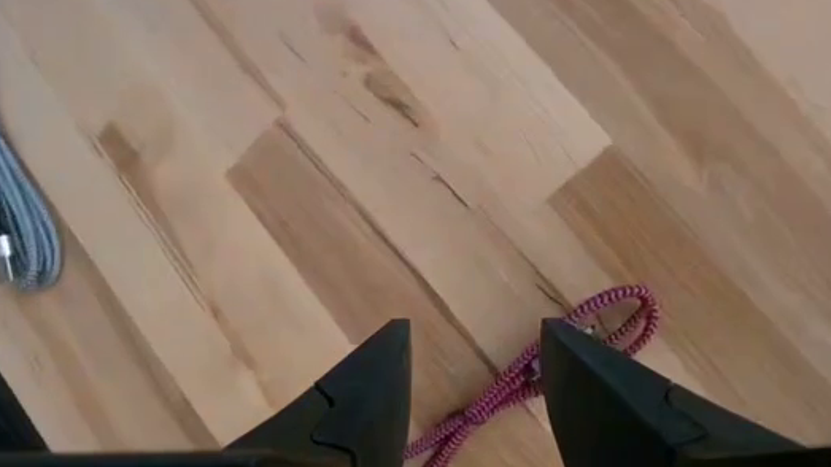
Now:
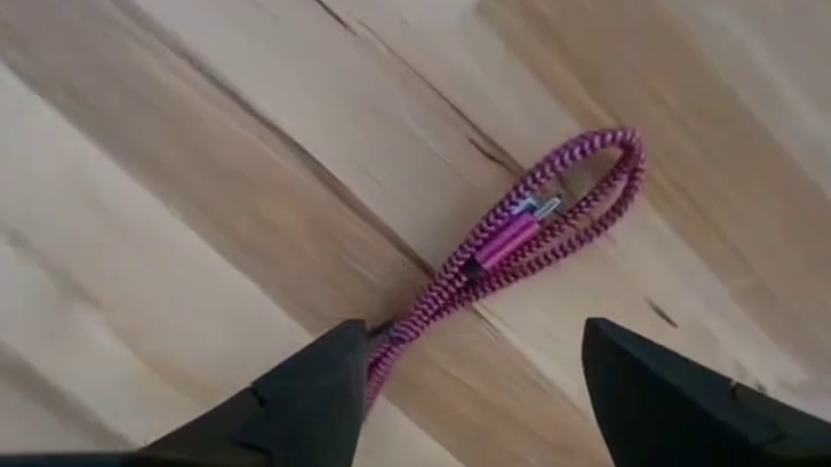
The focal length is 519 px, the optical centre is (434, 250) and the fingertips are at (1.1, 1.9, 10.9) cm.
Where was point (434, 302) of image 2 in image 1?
[499, 393]
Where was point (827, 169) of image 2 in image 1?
[797, 331]
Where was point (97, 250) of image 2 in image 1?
[267, 326]
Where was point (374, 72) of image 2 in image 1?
[479, 236]
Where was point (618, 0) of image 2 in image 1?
[643, 206]
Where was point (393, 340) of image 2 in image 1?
[465, 419]
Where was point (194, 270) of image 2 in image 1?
[329, 350]
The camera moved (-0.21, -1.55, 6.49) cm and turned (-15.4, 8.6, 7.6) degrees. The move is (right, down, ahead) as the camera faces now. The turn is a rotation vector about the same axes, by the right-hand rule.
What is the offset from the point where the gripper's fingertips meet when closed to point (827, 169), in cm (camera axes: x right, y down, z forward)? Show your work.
Match in image 1: (797, 331)
Lens distortion: small
Without the rotation = (797, 331) rotated by (15.4, -8.6, -7.6) degrees = (691, 150)
Parallax in x = 691 − 827 = -136 px
Pixels from centre = 691 − 434 = 257 px
Depth = (focal length × move right − pixels from centre × move ahead) / parallax = (519 × (-0.21) − 257 × 6.49) / (-136) = (-108.99 − 1667.93) / (-136) = -1776.92 / (-136) = 13.1 cm
Right of the camera = (x − centre x) × depth / focal length = (827 − 434) × 13.1 / 519 = 9.9 cm
Down from the camera = (y − centre y) × depth / focal length = (169 − 250) × 13.1 / 519 = -2.0 cm
From the fingertips = (right, down, depth) − fingertips = (9.9, -2.0, 13.1) − (1.1, 1.9, 10.9) = (8.8, -3.9, 2.2) cm
Between the fingers? no
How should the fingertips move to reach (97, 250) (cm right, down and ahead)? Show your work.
Match in image 1: (267, 326)
Lens distortion: small
Without the rotation = (267, 326) rotated by (15.4, -8.6, -7.6) degrees = (181, 214)
Parallax in x = 181 − 97 = 84 px
Pixels from centre = 181 − 434 = -253 px
Depth = (focal length × move right − pixels from centre × move ahead) / parallax = (519 × (-0.21) − (-253) × 6.49) / 84 = (-108.99 − (-1641.97)) / 84 = 1532.98 / 84 = 18.2 cm
Right of the camera ≈ -12.0 cm
Down from the camera ≈ 0.0 cm
From the fingertips = (right, down, depth) − fingertips = (-12.0, 0.0, 18.2) − (1.1, 1.9, 10.9) = (-13.1, -1.9, 7.3) cm
Between the fingers? no
